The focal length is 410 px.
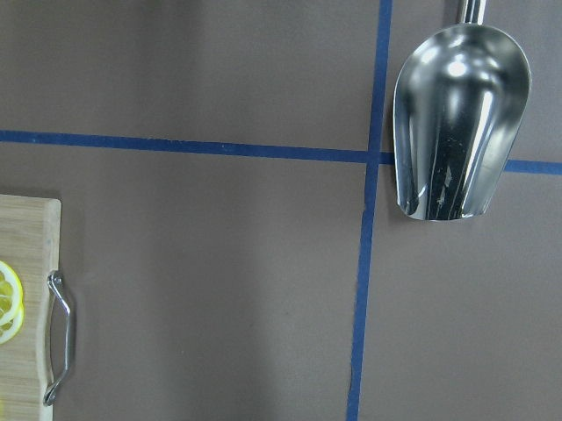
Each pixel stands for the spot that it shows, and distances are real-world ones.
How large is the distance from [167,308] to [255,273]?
8.4cm

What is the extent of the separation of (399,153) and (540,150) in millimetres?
120

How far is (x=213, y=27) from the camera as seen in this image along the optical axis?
33.6 cm

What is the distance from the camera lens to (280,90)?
1.109ft

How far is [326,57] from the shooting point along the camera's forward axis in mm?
335

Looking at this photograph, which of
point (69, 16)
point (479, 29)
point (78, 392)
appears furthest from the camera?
point (78, 392)

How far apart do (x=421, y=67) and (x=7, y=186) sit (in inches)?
14.03

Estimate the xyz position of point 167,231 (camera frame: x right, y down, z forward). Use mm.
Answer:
(-99, 19, 349)

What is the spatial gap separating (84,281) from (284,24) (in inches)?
10.91

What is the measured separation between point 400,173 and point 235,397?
0.24 metres

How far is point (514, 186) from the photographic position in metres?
0.34

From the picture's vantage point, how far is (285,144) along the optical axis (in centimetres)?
34.1

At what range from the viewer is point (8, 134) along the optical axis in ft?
1.14

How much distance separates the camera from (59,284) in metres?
0.35

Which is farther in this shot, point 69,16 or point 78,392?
point 78,392

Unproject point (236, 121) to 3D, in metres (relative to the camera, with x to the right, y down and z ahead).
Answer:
(-0.038, -0.074, 0.341)

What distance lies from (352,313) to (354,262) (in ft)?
0.14

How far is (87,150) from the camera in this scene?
0.35 meters

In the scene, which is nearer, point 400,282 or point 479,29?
point 479,29

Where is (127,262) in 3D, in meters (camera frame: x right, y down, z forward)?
(-0.134, 0.046, 0.352)

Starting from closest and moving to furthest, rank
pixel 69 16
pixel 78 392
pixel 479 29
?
pixel 479 29, pixel 69 16, pixel 78 392

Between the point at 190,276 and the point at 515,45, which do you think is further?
the point at 190,276

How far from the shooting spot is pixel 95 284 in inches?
13.92
